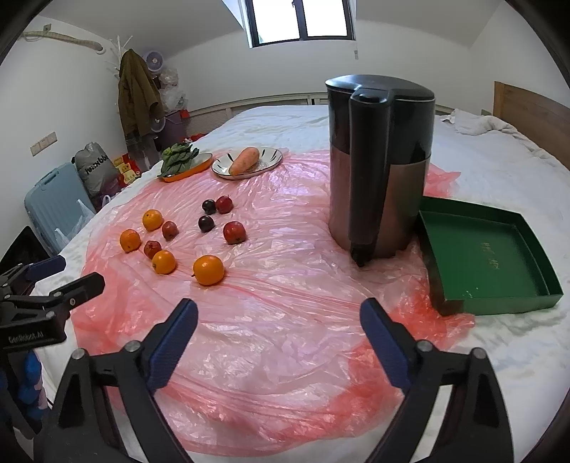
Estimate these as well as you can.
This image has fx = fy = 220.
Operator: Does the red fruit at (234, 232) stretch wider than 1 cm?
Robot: yes
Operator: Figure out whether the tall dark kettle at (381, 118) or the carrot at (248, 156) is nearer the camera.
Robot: the tall dark kettle
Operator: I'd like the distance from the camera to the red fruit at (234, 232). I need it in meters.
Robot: around 0.315 m
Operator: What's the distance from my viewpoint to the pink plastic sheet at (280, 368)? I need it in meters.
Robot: around 0.167 m
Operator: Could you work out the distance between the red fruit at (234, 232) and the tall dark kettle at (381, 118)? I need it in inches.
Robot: around 9.7 in
